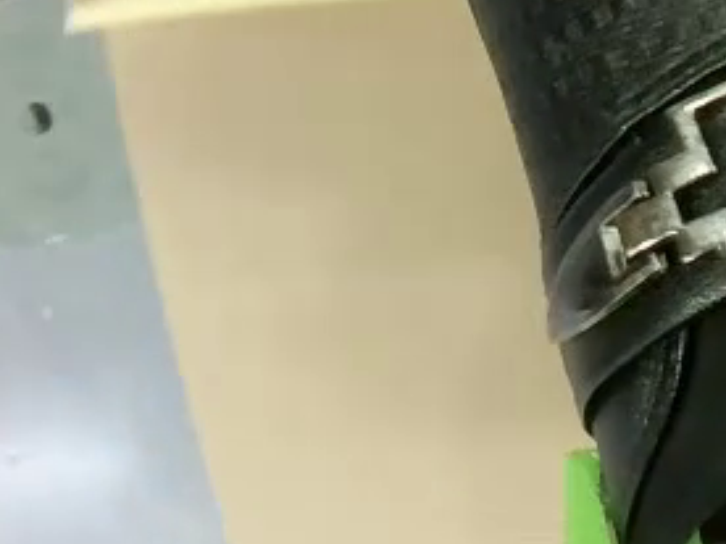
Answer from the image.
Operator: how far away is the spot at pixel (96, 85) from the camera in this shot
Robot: 95.3 cm
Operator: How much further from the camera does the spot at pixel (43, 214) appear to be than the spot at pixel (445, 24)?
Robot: 61.3 cm
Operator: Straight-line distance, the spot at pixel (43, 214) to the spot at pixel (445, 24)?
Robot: 72.7 cm
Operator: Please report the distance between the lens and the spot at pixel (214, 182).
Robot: 43.8 cm
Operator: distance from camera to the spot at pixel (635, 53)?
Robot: 10.8 cm
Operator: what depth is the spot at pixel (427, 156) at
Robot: 42.5 cm
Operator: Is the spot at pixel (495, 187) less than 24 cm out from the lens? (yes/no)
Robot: no
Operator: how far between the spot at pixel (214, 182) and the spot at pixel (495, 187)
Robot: 12.9 cm
